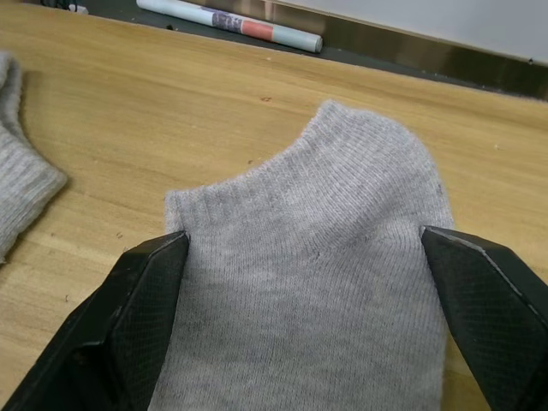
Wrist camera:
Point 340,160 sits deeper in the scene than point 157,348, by 0.031m.
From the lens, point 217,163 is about 0.128m away.
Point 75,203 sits 0.118m from the camera.
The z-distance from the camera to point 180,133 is 0.135m.
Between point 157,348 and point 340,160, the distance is 0.073m.
